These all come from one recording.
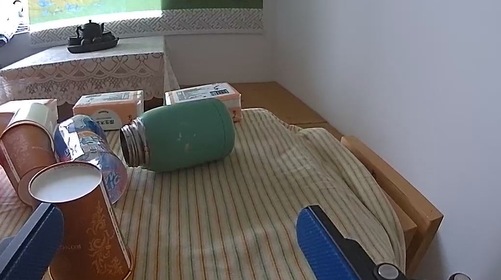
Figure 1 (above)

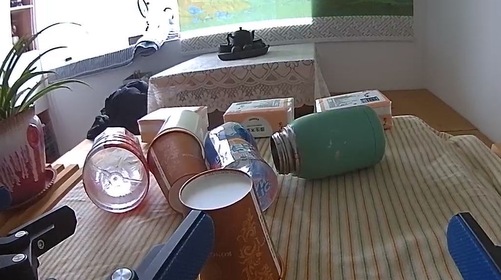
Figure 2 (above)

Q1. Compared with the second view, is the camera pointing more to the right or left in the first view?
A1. right

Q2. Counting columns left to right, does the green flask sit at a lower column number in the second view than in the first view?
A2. no

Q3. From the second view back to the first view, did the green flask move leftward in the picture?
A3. yes

